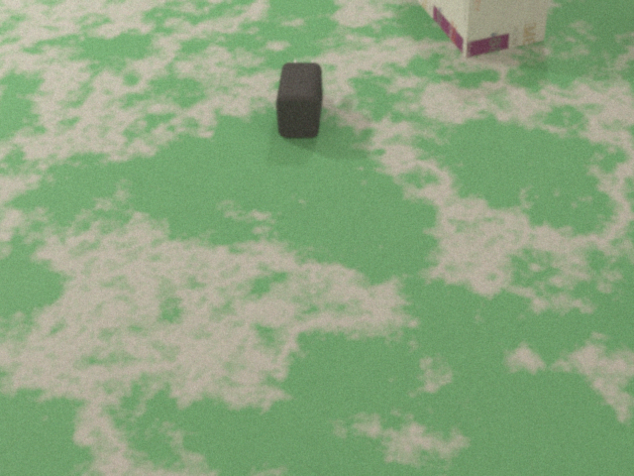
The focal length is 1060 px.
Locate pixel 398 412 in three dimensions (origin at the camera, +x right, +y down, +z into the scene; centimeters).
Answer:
(4.3, 9.1, 55.3)

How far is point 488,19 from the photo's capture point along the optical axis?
0.790 meters

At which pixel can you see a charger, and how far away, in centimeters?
(299,100), 71.5 centimeters

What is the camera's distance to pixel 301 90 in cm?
72.0

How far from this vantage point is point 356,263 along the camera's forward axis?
64.0 cm

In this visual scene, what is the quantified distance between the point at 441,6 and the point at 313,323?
335 mm

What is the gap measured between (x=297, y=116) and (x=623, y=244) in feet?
0.762

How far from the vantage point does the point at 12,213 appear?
0.691 m

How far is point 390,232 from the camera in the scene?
2.165ft

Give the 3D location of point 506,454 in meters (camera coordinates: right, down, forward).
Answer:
(0.095, 0.108, 0.529)

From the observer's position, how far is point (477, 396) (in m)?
0.559

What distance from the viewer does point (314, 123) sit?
0.727 metres

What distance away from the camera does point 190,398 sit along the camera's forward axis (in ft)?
1.861
